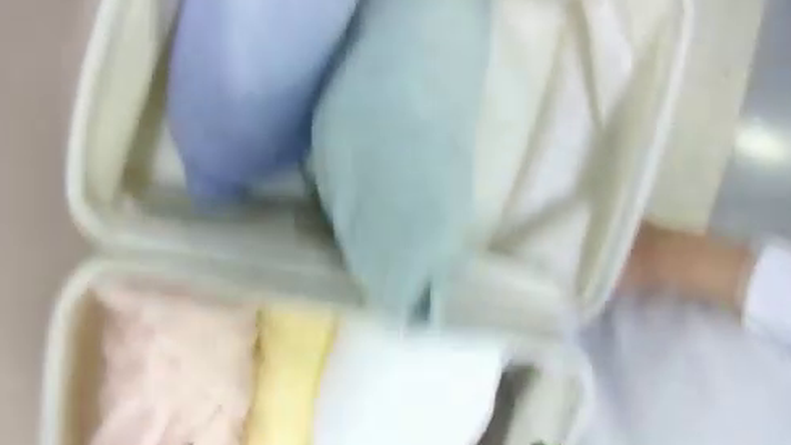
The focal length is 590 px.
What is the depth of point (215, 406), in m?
0.310
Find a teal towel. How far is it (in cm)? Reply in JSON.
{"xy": [398, 109], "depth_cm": 25.9}
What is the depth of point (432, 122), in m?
0.260
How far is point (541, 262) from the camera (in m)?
0.342
